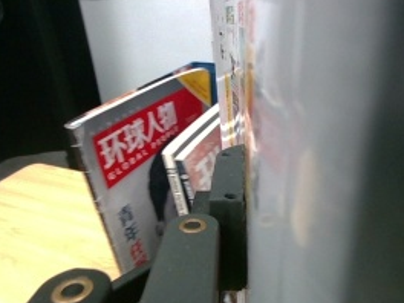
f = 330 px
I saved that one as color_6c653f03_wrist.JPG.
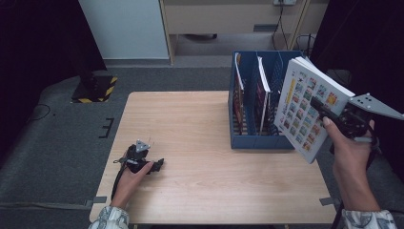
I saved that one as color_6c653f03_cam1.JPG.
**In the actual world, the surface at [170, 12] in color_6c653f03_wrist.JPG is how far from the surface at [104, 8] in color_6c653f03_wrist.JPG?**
0.37 m

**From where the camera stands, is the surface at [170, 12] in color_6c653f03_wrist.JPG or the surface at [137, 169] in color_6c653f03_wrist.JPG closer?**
The surface at [137, 169] in color_6c653f03_wrist.JPG

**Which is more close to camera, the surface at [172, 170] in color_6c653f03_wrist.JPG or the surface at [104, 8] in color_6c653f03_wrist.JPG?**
The surface at [172, 170] in color_6c653f03_wrist.JPG

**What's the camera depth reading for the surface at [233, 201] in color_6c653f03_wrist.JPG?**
0.09 m

